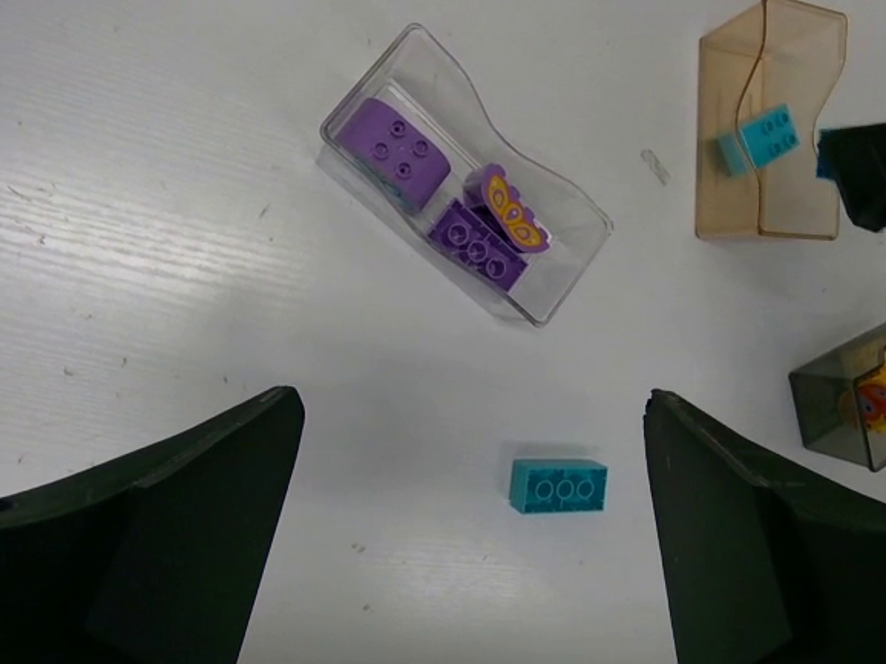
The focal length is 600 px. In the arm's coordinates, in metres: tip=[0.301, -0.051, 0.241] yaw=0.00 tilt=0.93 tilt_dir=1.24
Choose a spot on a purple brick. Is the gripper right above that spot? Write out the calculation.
Purple brick: pixel (400, 158)
Going straight down, the gripper lands at: (320, 356)
Gap right in the image: about 0.035 m
Gap up in the image: about 0.110 m
Image right, in the arm's axes = (cos(yaw), sin(yaw)) = (cos(0.00), sin(0.00)) = (1.000, 0.000)
Image up, in the arm's axes = (-sin(yaw), cos(yaw)) = (0.000, 1.000)
Move = gap right * image right + gap up * image up = 0.035 * (1.000, 0.000) + 0.110 * (0.000, 1.000) = (0.035, 0.110) m
New position = tip + move = (0.301, -0.051) + (0.035, 0.110) = (0.336, 0.059) m
Distance to move = sqrt(0.035^2 + 0.110^2) = 0.115 m
Lined up (within 0.02 m)? 0.115 >= 0.02, so no
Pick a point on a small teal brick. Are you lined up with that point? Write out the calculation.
Small teal brick: pixel (548, 485)
Going straight down, the gripper lands at: (320, 356)
Gap right in the image: about 0.146 m
Gap up in the image: about -0.086 m
Image right, in the arm's axes = (cos(yaw), sin(yaw)) = (cos(0.00), sin(0.00)) = (1.000, 0.000)
Image up, in the arm's axes = (-sin(yaw), cos(yaw)) = (0.000, 1.000)
Move = gap right * image right + gap up * image up = 0.146 * (1.000, 0.000) + (-0.086) * (0.000, 1.000) = (0.146, -0.086) m
New position = tip + move = (0.301, -0.051) + (0.146, -0.086) = (0.447, -0.137) m
Distance to move = sqrt(0.146^2 + (-0.086)^2) = 0.169 m
Lined up (within 0.02 m)? 0.169 >= 0.02, so no
